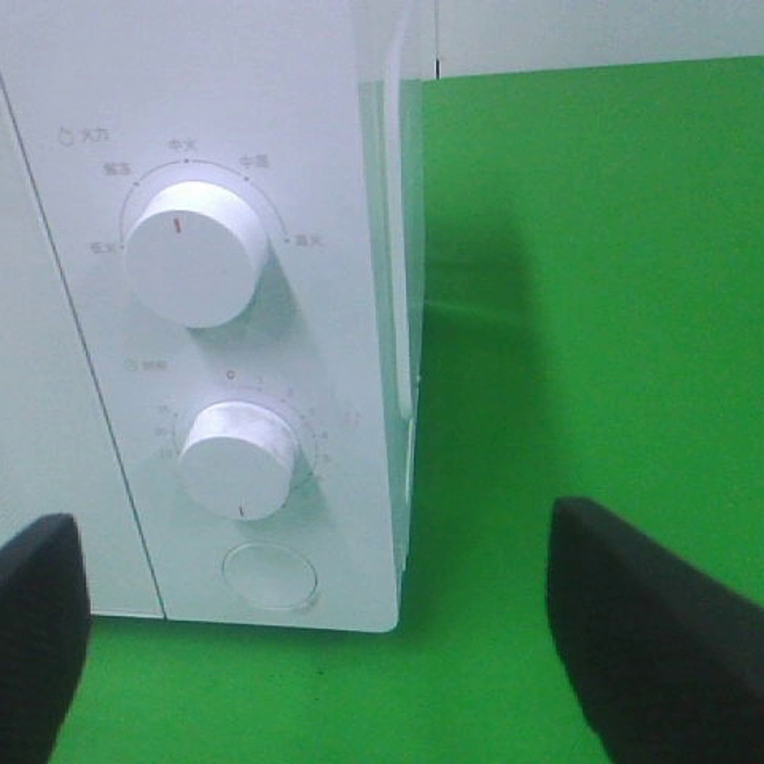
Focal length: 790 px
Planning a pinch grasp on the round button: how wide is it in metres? 0.035 m
